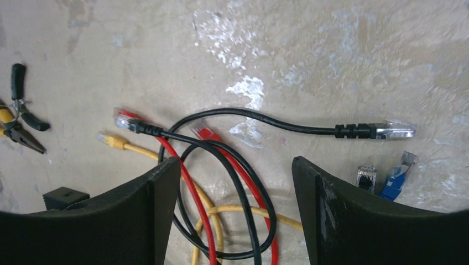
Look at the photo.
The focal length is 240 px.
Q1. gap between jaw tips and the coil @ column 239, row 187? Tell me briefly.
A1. The coil @ column 239, row 187 sits 2.2 in from the gripper's fingertips.

